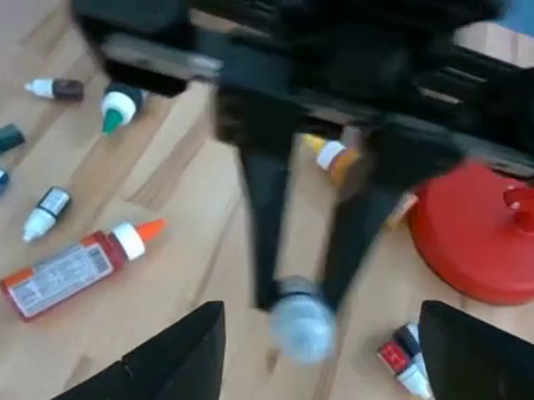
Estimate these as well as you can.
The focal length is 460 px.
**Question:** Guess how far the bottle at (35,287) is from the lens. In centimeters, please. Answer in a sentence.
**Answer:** The camera is separated from the bottle at (35,287) by 30.2 centimeters.

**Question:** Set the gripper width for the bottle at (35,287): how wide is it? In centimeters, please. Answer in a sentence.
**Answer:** From the image, the width of the bottle at (35,287) is estimated at 2.9 centimeters.

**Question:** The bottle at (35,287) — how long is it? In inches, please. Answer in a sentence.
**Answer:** At its longest, the bottle at (35,287) measures roughly 4.6 inches.

